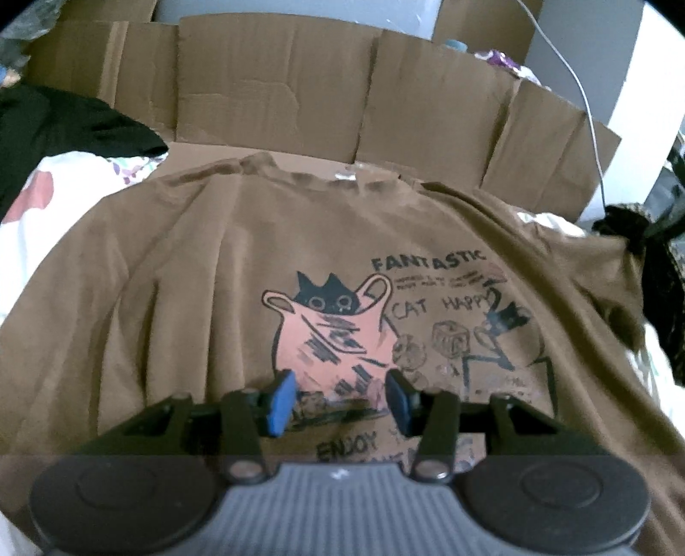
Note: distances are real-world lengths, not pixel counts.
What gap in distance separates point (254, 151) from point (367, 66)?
209mm

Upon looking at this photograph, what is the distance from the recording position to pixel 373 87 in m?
0.365

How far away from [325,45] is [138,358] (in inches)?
16.84

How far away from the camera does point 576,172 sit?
1.304 feet

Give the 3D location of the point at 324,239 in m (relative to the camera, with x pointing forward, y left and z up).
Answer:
(0.255, 0.014, 0.051)

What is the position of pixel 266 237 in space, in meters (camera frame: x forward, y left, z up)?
(0.239, 0.058, 0.050)

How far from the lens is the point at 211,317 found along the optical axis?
0.554 feet

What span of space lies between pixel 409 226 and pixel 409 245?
0.030 meters

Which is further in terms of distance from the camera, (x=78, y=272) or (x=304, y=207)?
(x=304, y=207)

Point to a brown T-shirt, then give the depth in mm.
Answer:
(205, 273), 167 mm

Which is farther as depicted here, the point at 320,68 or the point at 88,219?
the point at 320,68

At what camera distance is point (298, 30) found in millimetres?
308

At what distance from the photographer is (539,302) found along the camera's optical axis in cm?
25.2

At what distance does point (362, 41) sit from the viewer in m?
0.319

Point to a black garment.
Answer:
(64, 128)

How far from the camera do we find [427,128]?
0.401m

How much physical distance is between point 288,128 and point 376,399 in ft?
1.334

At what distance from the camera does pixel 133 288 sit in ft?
0.512

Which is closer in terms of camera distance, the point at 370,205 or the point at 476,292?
the point at 476,292
